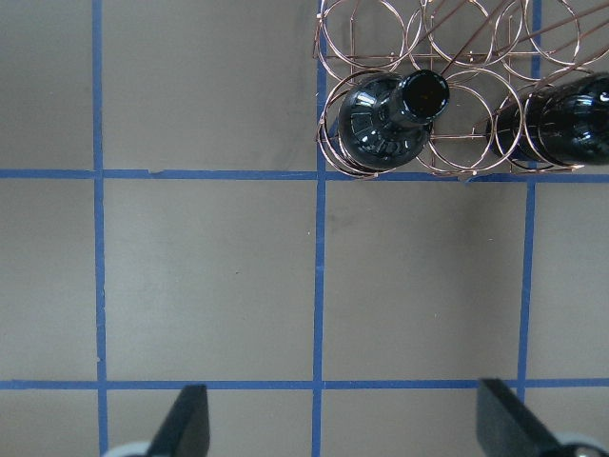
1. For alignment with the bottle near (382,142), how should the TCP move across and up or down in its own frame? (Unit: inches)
1.6 inches to the right; 4.2 inches up.
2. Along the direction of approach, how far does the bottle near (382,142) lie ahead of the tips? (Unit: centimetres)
16.3 centimetres.
